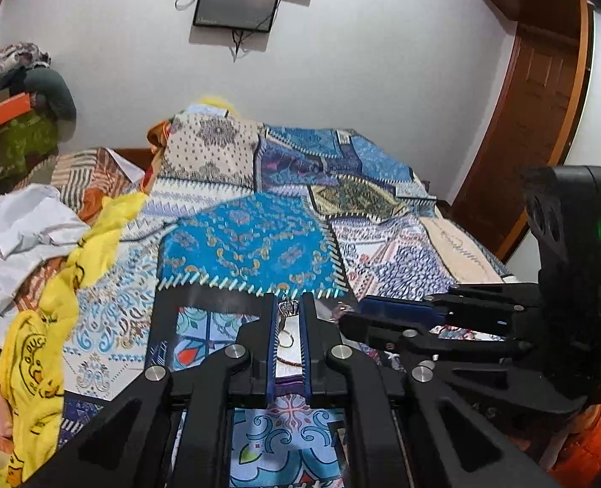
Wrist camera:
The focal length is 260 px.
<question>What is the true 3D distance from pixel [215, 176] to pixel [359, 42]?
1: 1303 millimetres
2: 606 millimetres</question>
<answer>1</answer>
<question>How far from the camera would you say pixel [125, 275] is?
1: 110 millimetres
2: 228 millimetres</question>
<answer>2</answer>
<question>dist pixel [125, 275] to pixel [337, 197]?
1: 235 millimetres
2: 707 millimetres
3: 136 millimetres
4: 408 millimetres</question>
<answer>4</answer>
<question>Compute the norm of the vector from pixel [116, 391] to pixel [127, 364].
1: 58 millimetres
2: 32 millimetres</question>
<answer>2</answer>
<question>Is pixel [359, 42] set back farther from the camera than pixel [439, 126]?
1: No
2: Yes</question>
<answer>1</answer>
